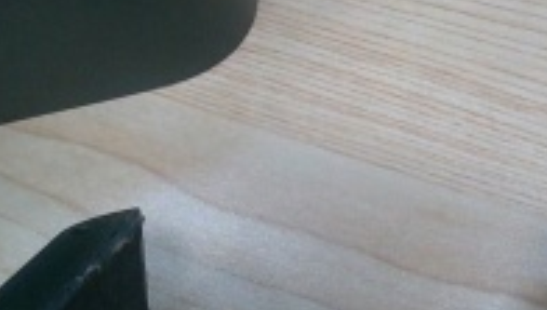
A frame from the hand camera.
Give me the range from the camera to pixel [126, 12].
116 mm.
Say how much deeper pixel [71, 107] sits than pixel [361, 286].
26 mm.
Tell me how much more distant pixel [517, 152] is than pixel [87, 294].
47 mm.
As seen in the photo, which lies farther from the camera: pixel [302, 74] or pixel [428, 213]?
Pixel [302, 74].
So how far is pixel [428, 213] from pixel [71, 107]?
76 mm.
